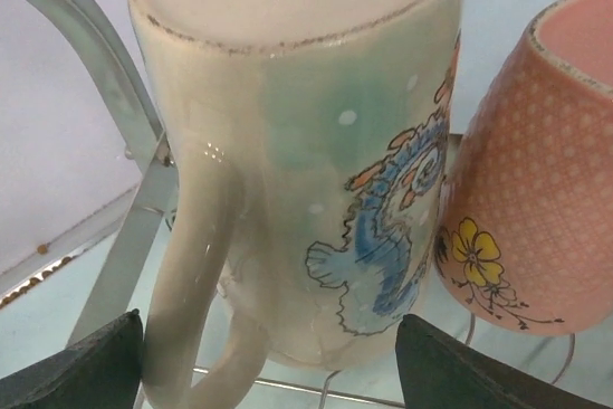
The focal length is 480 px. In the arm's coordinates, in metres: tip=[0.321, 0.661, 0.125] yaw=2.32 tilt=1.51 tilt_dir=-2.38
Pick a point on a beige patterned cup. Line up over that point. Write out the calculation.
Beige patterned cup: pixel (606, 127)
Going straight down, the gripper lands at: (275, 341)
Error right in the image ~ 0.095 m
Error up in the image ~ 0.028 m
Image right, in the arm's axes = (cos(yaw), sin(yaw)) = (cos(2.32), sin(2.32)) = (-0.681, 0.732)
Image up, in the arm's axes = (-sin(yaw), cos(yaw)) = (-0.732, -0.681)
Move = error right * image right + error up * image up = 0.095 * (-0.681, 0.732) + 0.028 * (-0.732, -0.681) = (-0.085, 0.050) m
Target = tip + move = (0.321, 0.661) + (-0.085, 0.050) = (0.236, 0.711) m
Distance to move = sqrt((-0.085)**2 + 0.050**2) = 0.099 m
Lined up before the move (within 0.02 m)? 0.099 >= 0.02, so no
